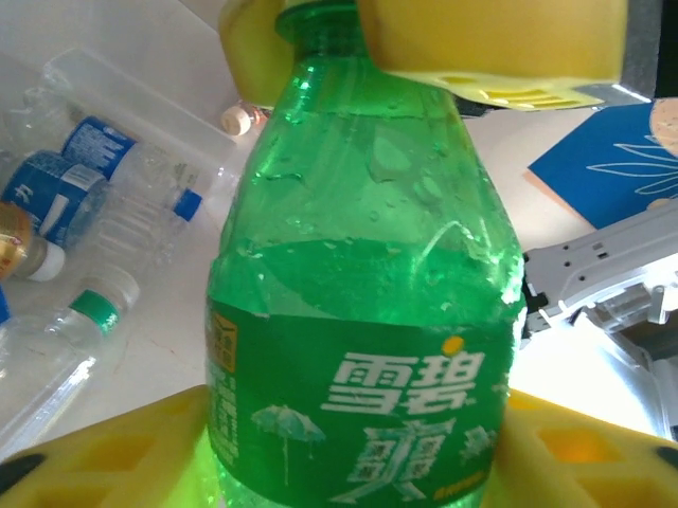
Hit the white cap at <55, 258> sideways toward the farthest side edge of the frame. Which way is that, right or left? right
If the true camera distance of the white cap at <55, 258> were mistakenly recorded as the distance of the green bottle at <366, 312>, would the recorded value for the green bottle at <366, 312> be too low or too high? too high
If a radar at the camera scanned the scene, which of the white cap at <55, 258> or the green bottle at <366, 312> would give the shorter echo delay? the green bottle
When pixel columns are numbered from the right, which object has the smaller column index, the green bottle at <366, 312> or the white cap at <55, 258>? the green bottle
